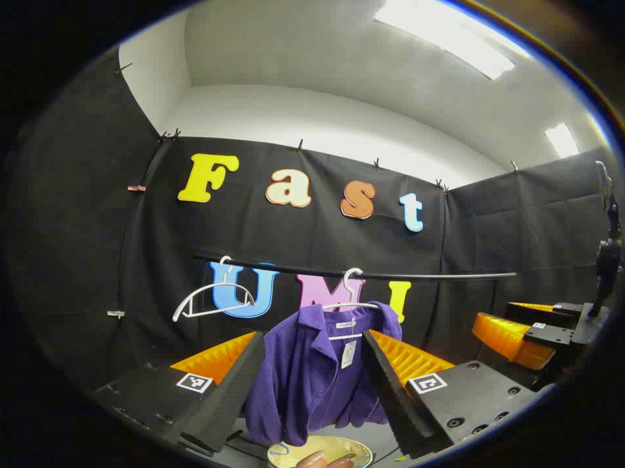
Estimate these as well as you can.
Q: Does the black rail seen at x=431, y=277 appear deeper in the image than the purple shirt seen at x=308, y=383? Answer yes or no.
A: yes
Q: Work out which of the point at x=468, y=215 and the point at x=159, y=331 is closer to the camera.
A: the point at x=159, y=331
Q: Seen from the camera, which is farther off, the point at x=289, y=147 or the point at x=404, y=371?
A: The point at x=289, y=147 is the farther one.
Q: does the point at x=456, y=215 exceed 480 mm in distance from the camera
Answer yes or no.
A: yes
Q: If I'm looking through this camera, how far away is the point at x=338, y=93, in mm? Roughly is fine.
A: Maybe 1599 mm.
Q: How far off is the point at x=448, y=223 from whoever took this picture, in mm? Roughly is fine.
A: Looks like 1185 mm.
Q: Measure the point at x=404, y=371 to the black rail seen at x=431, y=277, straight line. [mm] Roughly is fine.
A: Somewhere around 387 mm.
